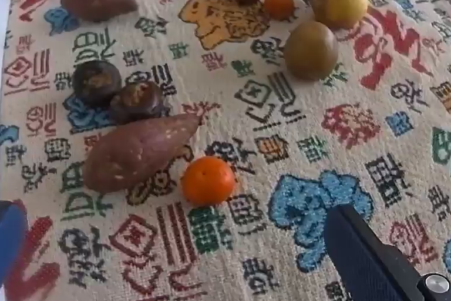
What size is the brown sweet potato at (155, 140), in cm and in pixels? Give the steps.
Actual size ≈ 9.1 cm
Edges: (83, 179), (198, 117)
Apparent size = sqrt((198 - 83)^2 + (179 - 117)^2) = 131 px
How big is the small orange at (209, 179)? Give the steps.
Actual size ≈ 3.5 cm
Edges: (182, 189), (233, 172)
Apparent size = sqrt((233 - 182)^2 + (189 - 172)^2) = 54 px
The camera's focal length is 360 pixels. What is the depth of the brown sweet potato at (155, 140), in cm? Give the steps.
Distance from the camera = focal length * actual size / apparent size = 360 * 9.1 / 131 = 25.0 cm
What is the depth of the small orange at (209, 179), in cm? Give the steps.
Distance from the camera = focal length * actual size / apparent size = 360 * 3.5 / 54 = 23.3 cm
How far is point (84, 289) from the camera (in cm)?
20.3
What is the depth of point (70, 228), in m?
0.232
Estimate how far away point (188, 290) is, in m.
0.197
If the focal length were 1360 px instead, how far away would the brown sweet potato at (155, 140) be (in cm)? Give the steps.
Distance from the camera = focal length * actual size / apparent size = 1360 * 9.1 / 131 = 94.5 cm
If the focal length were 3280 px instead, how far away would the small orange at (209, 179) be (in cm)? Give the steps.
Distance from the camera = focal length * actual size / apparent size = 3280 * 3.5 / 54 = 212.6 cm
